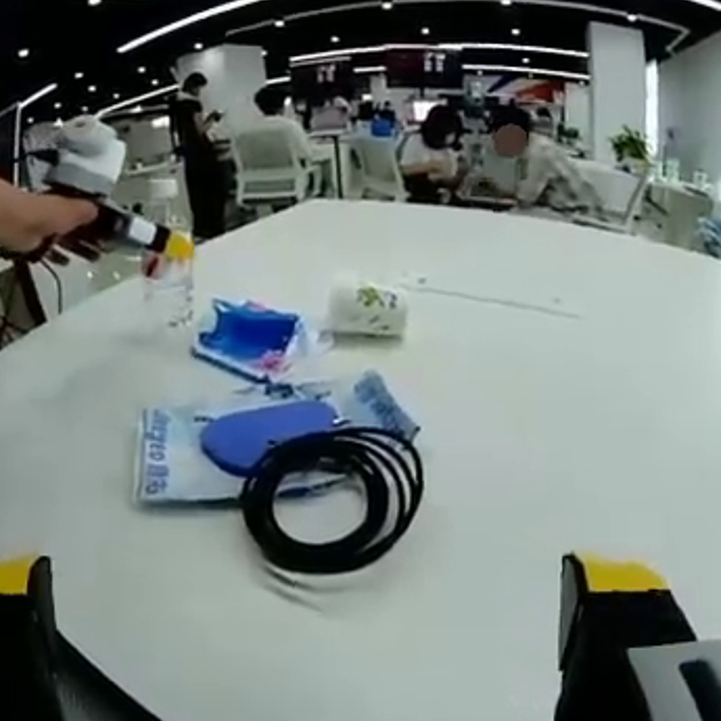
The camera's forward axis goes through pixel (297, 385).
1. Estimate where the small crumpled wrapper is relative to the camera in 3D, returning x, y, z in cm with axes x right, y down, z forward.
(6.7, -6.5, 46.1)
